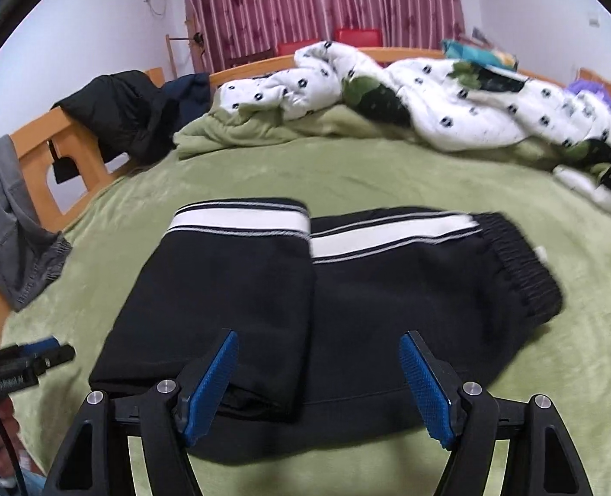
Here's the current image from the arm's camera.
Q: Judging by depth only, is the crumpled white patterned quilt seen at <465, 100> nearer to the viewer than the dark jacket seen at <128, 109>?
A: Yes.
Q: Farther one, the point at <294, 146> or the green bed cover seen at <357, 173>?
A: The point at <294, 146> is the more distant one.
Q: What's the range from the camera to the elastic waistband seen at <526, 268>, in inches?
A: Maybe 7.7 inches.
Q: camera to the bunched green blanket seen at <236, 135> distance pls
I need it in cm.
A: Maybe 70.8 centimetres.
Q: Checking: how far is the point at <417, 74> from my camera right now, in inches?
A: I'd say 22.2 inches.
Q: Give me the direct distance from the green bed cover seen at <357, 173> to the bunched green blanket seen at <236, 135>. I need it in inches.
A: Best guess: 16.7 inches.
